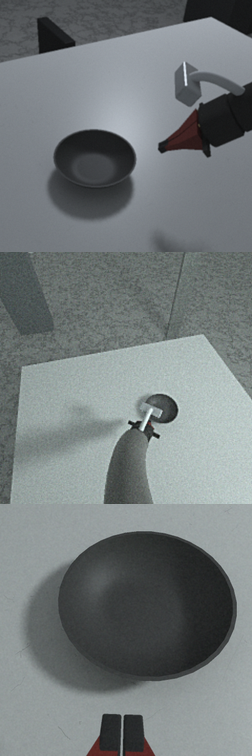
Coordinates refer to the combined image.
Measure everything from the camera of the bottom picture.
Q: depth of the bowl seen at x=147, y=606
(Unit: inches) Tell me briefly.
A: The bowl seen at x=147, y=606 lies at roughly 9 in from the camera.
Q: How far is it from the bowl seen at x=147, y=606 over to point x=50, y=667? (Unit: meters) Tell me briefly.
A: The straight-line distance between the bowl seen at x=147, y=606 and point x=50, y=667 is 0.10 m.
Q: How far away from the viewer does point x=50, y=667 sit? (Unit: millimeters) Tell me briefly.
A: Relative to the camera, point x=50, y=667 sits at a depth of 196 mm.
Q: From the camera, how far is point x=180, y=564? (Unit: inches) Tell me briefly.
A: Seen from the camera, point x=180, y=564 lies at a depth of 9 in.
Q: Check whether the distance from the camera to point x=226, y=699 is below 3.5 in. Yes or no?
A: no
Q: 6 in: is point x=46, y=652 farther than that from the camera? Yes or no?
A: yes
